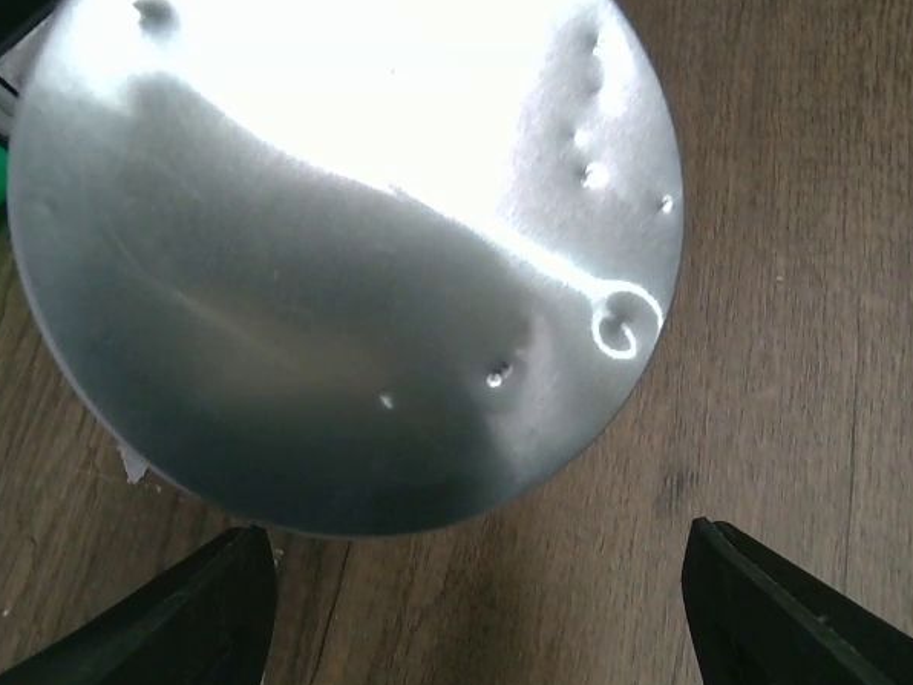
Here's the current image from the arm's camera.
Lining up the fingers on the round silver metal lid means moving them 16 mm left and 54 mm up.
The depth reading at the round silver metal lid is 73 mm.
